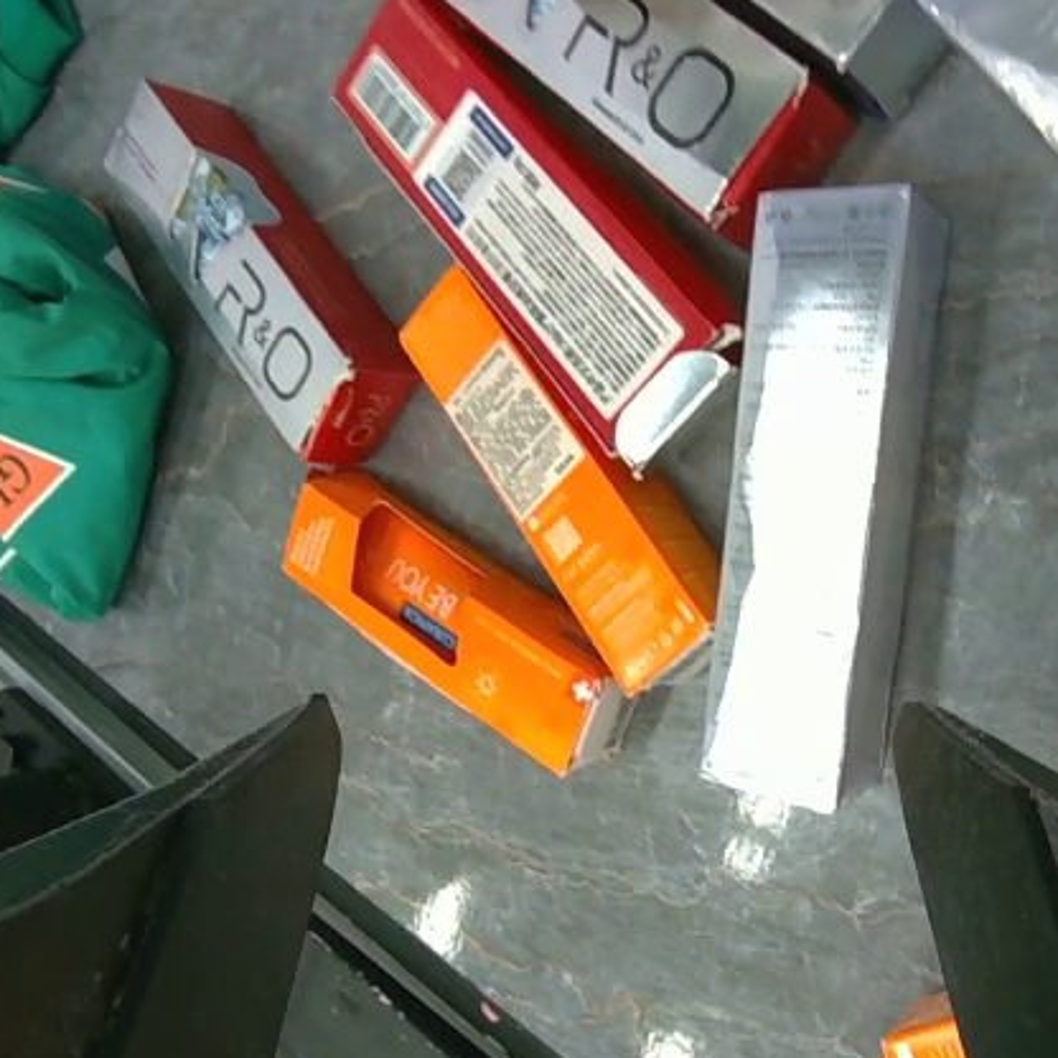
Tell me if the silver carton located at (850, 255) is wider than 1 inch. yes
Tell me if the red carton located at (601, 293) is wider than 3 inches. no
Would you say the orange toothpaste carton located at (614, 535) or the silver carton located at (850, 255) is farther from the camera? Probably the orange toothpaste carton.
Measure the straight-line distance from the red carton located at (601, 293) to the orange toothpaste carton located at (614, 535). Roughly 2.9 inches.
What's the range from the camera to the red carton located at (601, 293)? About 12.0 inches.
